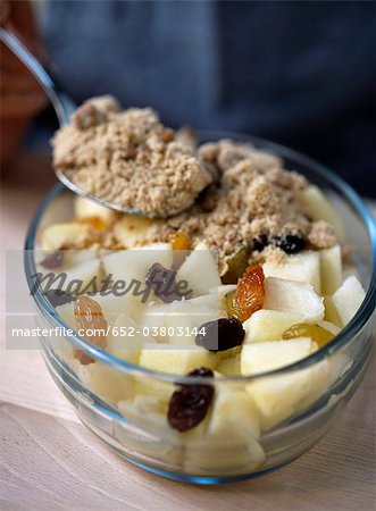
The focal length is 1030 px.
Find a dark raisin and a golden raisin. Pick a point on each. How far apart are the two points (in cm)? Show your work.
Dark raisin: pixel (190, 402), depth ≈ 29.9 cm
Golden raisin: pixel (90, 325), depth ≈ 32.7 cm
Offset in the image plane ≈ 3.8 cm
Depth offset = 32.7 - 29.9 = 2.8 cm
Distance = √(offset in the image plane² + depth offset²) = √(3.8² + 2.8²) = 4.7 cm
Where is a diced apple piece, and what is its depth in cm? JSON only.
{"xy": [282, 386], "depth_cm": 30.1}
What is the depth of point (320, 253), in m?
0.374
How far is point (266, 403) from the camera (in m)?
0.301
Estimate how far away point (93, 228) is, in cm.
39.3
